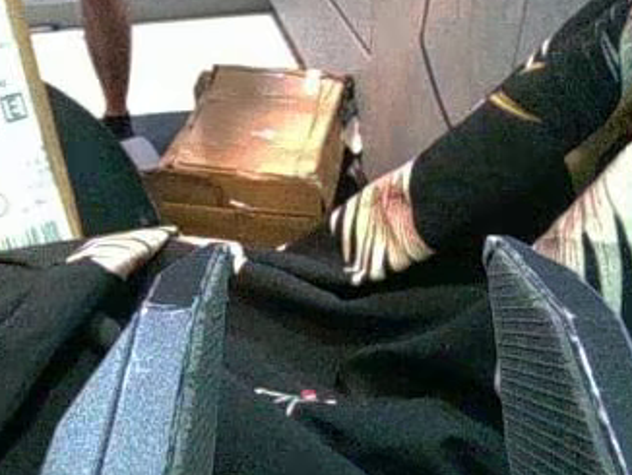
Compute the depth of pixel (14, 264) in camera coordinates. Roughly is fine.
about 0.28 m
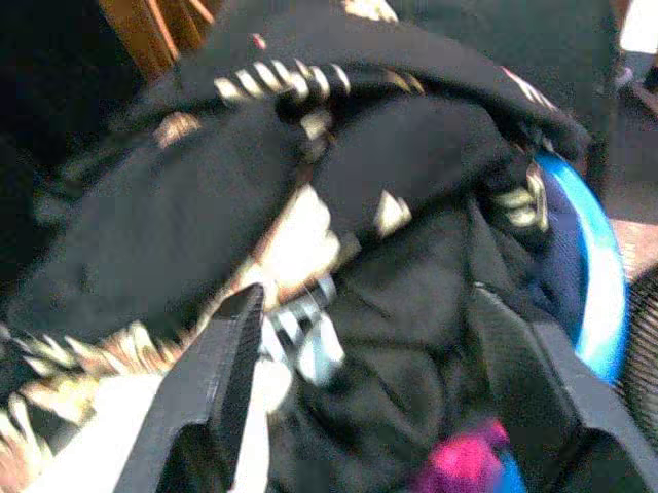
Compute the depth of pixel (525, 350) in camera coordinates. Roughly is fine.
about 0.08 m
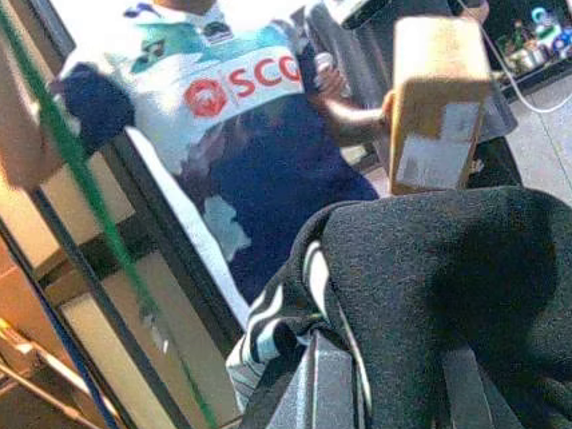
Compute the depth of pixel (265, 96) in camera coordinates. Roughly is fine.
about 0.97 m
